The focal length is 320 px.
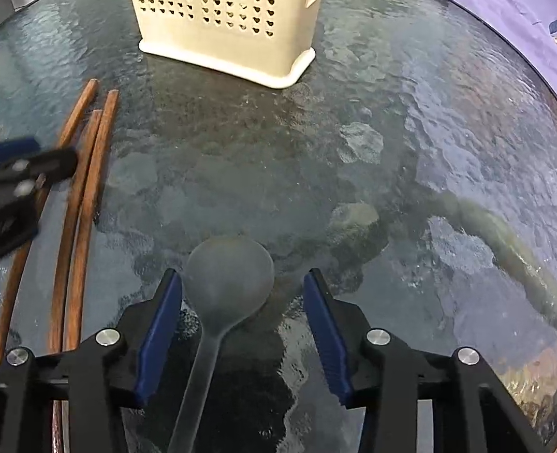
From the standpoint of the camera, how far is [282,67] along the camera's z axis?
0.186 metres

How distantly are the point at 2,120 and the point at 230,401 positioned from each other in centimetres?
25.1

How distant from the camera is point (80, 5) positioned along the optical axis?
0.270m

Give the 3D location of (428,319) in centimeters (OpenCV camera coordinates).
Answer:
(7.2, 4.5, 13.5)

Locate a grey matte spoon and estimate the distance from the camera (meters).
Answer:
(226,274), 0.135 meters

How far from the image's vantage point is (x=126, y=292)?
12.6 centimetres

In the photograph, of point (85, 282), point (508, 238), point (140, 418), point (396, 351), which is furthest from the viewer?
point (508, 238)

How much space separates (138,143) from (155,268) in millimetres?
78

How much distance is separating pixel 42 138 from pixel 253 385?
194 mm

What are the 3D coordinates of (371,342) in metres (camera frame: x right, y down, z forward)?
(0.025, 0.031, 0.080)

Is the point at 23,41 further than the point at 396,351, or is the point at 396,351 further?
the point at 23,41

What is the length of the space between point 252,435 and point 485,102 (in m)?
0.299

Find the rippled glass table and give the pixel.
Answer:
[449, 171]

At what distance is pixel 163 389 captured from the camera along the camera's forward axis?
109mm

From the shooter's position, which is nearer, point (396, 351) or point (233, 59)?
point (396, 351)

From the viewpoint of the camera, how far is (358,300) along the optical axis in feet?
0.448

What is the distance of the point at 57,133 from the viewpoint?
0.165 m

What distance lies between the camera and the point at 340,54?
23.0 cm

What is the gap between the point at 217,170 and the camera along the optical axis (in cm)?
16.1
